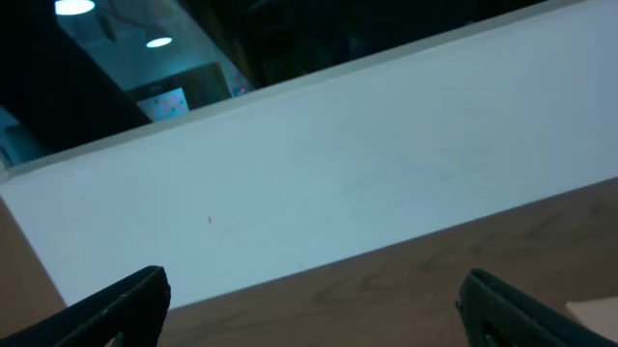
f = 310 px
Please report the distance between the lens and point [560, 195]. Give it in cm. Tell me briefly.
I'd estimate 64.5 cm.

What's the z-distance of point [318, 298] from the camera? Give it in cm. Tell me briefly.
Approximately 56.3 cm.

How far is point [129, 193] away from point [437, 24]? Give it in cm. Tell me briefly.
It's about 71.1 cm.

